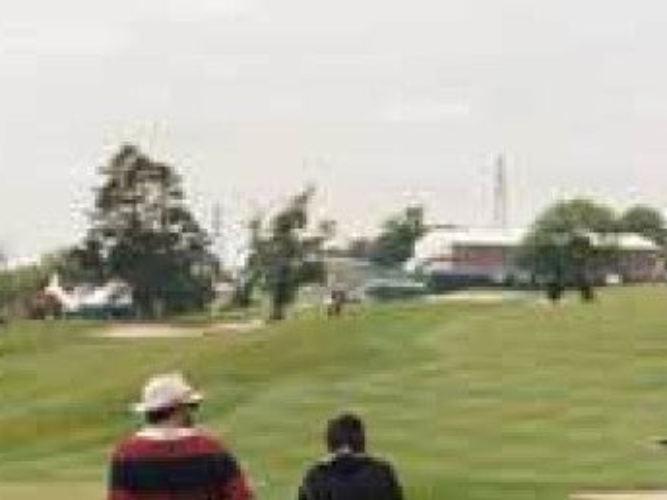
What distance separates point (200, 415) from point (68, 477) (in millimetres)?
9549

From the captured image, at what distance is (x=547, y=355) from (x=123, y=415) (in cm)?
987

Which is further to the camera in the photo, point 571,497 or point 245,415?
point 245,415

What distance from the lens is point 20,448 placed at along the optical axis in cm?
3746

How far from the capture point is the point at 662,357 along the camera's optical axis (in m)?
45.8

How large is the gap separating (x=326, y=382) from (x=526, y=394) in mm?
5739

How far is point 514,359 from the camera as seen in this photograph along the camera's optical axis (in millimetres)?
46696

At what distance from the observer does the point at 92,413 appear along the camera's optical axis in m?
42.6

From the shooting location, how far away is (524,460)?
97.1 feet

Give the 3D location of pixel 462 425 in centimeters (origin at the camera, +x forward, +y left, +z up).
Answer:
(3542, -194, -264)

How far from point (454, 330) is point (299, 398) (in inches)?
581

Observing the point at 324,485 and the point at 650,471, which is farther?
the point at 650,471

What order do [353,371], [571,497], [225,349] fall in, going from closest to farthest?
[571,497]
[353,371]
[225,349]

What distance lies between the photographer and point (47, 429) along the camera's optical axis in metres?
40.6

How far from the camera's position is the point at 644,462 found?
28974 millimetres

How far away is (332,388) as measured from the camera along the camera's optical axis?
42733 mm

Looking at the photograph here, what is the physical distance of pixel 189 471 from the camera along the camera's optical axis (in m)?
11.6

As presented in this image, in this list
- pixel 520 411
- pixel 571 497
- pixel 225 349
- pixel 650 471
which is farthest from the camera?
pixel 225 349

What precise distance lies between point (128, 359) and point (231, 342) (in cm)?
734

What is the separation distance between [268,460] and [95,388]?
75.0 ft

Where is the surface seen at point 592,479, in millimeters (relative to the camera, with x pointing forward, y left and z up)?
(26507, -2907, -2581)

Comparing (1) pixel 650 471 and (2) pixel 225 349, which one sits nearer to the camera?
(1) pixel 650 471

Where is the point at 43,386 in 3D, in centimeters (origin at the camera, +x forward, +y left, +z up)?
(5977, 736, -347)
